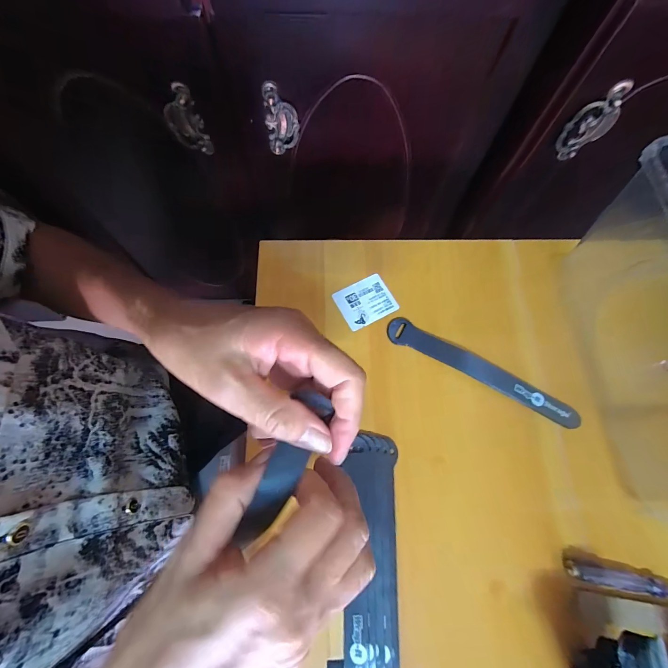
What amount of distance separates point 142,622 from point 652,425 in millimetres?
445

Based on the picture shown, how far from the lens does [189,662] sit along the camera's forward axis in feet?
0.431

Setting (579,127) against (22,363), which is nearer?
(22,363)

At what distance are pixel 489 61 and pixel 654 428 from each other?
0.425 meters

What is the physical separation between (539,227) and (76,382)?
23.21 inches

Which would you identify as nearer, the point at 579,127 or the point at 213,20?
the point at 213,20

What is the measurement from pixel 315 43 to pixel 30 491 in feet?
1.462

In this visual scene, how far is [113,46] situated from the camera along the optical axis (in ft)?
1.078

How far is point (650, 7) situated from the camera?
28.2 cm

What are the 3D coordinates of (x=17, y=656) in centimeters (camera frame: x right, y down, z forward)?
(-16.4, 16.8, 17.1)

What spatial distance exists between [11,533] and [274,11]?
448 mm

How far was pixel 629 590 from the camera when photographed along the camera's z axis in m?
0.272

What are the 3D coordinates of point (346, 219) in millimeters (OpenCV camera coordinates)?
(22, -198, 568)

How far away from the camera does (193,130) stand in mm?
417

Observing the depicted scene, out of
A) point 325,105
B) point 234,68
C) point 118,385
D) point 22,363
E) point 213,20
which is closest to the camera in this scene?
point 22,363

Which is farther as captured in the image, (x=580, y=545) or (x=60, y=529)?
(x=580, y=545)

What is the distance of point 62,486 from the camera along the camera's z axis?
21.8cm

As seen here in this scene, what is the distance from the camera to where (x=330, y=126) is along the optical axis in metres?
0.424

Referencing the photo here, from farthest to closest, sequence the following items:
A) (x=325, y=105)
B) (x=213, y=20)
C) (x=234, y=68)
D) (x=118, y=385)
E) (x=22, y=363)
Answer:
1. (x=325, y=105)
2. (x=234, y=68)
3. (x=213, y=20)
4. (x=118, y=385)
5. (x=22, y=363)

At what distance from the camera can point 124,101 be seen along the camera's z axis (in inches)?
15.27

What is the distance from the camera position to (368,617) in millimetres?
263

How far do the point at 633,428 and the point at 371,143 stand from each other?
1.459ft

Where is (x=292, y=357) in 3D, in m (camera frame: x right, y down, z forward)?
(-0.021, 0.012, 0.164)
